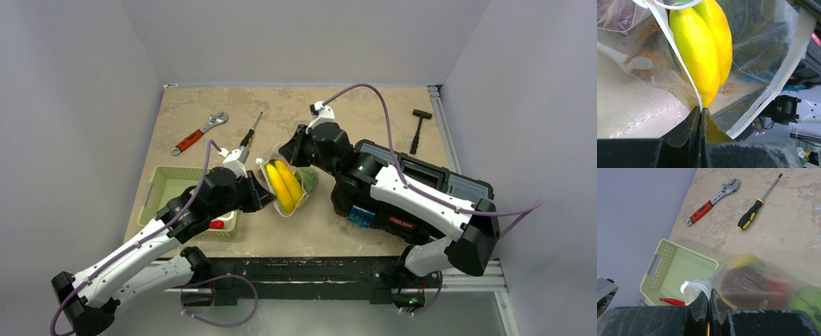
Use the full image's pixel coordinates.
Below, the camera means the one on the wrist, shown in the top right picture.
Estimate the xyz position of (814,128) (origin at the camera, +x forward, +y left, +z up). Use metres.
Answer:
(0.697, -0.491, -0.207)

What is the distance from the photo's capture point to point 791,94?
538 mm

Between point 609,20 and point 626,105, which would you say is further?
point 626,105

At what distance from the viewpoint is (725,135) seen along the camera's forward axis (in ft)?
0.262

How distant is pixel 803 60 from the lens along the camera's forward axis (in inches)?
12.69

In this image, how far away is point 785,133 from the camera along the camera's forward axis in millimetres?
729

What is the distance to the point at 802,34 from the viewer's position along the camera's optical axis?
0.419 ft

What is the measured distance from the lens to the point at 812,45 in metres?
0.356

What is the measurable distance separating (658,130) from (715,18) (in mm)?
278

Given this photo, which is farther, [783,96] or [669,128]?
[783,96]

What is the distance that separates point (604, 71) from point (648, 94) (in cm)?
8.8

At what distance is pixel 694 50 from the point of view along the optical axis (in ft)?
0.362

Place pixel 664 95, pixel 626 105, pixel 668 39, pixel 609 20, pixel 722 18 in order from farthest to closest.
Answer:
pixel 664 95, pixel 626 105, pixel 609 20, pixel 722 18, pixel 668 39

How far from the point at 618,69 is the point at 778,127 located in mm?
664

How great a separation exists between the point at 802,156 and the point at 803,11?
3.026ft

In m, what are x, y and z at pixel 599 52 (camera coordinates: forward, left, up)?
(0.255, 0.188, 0.054)

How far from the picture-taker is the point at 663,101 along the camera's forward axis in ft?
1.087

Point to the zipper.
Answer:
(783, 75)
